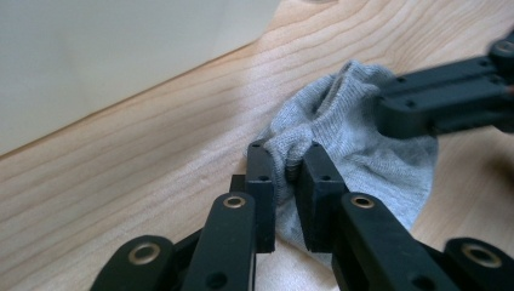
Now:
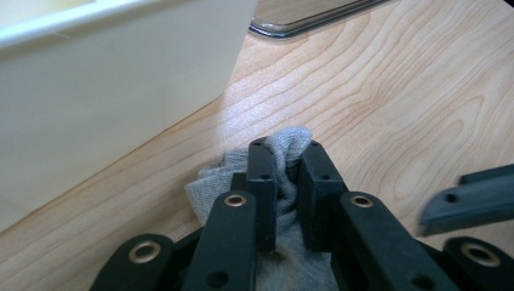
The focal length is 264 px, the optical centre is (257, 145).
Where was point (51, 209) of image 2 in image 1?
[104, 117]
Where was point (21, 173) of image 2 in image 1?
[99, 60]
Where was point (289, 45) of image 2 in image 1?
[320, 4]
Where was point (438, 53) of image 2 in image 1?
[458, 33]
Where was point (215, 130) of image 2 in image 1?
[251, 70]
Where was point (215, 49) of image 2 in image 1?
out of view
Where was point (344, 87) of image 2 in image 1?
[370, 50]
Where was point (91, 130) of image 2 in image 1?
[160, 33]
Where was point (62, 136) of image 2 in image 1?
[139, 29]
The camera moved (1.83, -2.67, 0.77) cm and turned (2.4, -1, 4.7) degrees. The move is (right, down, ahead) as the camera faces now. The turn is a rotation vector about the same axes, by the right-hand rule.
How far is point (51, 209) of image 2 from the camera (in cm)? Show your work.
In image 1: (104, 117)
Lens distortion: small
Corrected for the turn = (104, 117) rotated by (-2.4, 1, -4.7) degrees = (109, 141)
Parallax in y = 141 − 209 = -68 px
Pixels from centre = 141 − 145 = -4 px
Depth = (focal length × move down − pixels from centre × move ahead) ÷ parallax = (264 × (-2.67) − (-4) × 0.77) ÷ (-68) = (-704.88 − (-3.08)) ÷ (-68) = -701.8 ÷ (-68) = 10.3 cm
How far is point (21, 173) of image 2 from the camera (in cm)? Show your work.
In image 1: (99, 60)
Lens distortion: small
Corrected for the turn = (99, 60) rotated by (-2.4, 1, -4.7) degrees = (101, 86)
Parallax in y = 86 − 173 = -87 px
Pixels from centre = 86 − 145 = -59 px
Depth = (focal length × move down − pixels from centre × move ahead) ÷ parallax = (264 × (-2.67) − (-59) × 0.77) ÷ (-87) = (-704.88 − (-45.43)) ÷ (-87) = -659.45 ÷ (-87) = 7.6 cm
